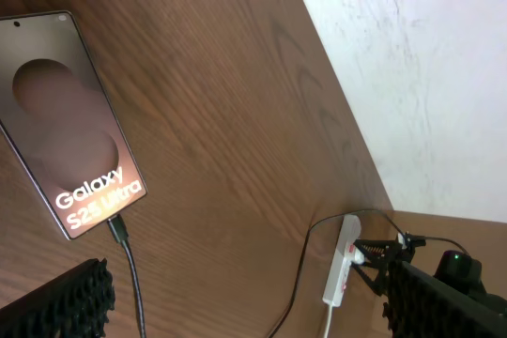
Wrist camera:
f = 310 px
Lining the jaws up with the phone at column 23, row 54 requires a translation of 16cm left and 5cm up.
The phone is at a depth of 21cm.
